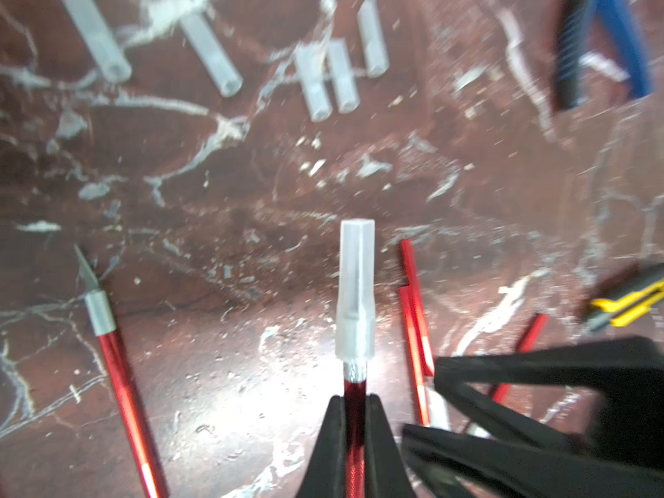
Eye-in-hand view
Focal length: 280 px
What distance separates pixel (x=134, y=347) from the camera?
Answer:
0.157 m
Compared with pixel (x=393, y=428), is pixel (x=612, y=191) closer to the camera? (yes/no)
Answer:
no
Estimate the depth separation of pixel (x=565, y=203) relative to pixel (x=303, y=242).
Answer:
0.064 m
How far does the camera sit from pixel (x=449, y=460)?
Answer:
0.087 m
